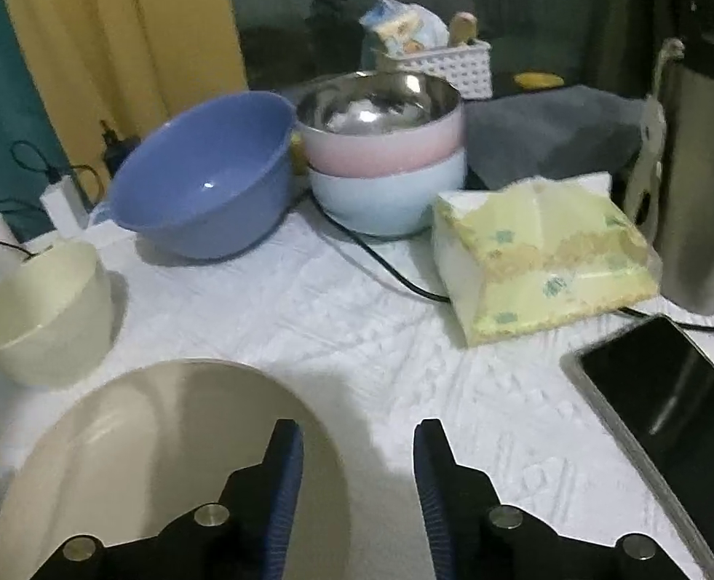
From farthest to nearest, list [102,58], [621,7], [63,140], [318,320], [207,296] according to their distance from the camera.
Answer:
[621,7], [63,140], [102,58], [207,296], [318,320]

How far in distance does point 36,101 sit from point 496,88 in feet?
1.781

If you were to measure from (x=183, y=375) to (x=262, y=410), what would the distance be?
0.053m

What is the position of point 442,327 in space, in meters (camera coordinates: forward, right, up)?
(0.262, 0.051, -0.022)

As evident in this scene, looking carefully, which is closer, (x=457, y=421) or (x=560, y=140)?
(x=457, y=421)

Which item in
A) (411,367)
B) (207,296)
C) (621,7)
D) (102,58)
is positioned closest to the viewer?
(411,367)

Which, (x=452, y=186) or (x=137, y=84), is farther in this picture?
(x=137, y=84)

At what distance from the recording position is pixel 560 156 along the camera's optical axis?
0.322 m

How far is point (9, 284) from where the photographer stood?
28.4 cm

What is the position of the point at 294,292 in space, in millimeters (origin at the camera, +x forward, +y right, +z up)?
(312, -44, -2)

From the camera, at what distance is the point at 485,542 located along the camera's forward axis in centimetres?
7.0

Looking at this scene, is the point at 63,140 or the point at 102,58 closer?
the point at 102,58

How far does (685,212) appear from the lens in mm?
205

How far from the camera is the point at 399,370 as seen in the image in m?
0.243

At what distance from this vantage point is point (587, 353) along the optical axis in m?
0.215

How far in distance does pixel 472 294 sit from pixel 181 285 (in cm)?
23.6

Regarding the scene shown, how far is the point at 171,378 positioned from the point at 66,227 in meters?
0.289

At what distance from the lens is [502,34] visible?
0.829 meters

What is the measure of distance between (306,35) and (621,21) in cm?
77.1

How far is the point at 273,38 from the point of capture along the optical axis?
0.642m

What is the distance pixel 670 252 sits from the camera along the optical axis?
0.736ft

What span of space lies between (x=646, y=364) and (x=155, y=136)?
16.55 inches

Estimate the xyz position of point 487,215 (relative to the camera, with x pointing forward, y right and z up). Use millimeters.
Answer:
(233, 70, 41)
